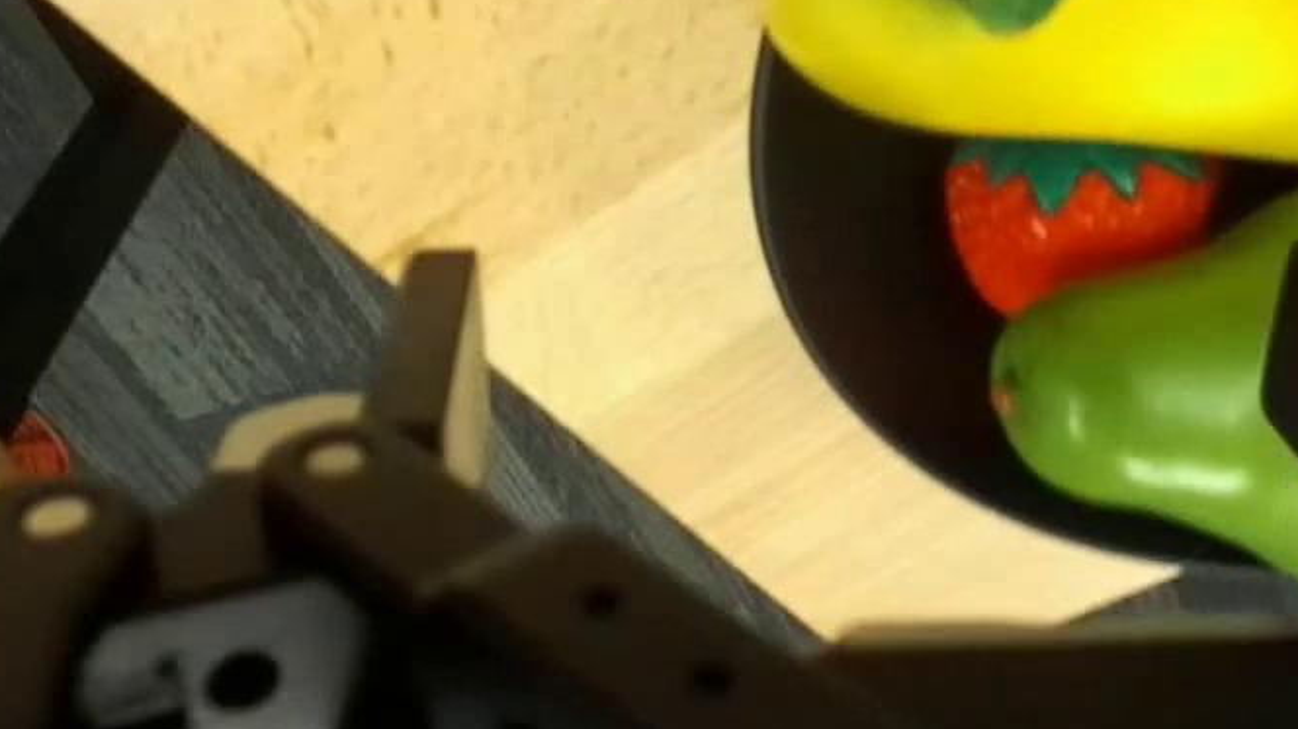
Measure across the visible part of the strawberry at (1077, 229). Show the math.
Actual size ≈ 3.9 cm
Opposite edges: (951, 226), (1202, 233)
Size in the image = √((1202 − 951)² + (233 − 226)²) = 251 px
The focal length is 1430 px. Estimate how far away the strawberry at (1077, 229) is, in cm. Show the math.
Depth = focal length × actual size ÷ size in the image = 1430 × 3.9 ÷ 251 = 22.2 cm
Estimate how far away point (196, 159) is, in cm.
138.8
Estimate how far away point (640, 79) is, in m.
0.270
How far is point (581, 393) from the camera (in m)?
0.323
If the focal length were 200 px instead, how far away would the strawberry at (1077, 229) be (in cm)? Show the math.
Depth = focal length × actual size ÷ size in the image = 200 × 3.9 ÷ 251 = 3.1 cm
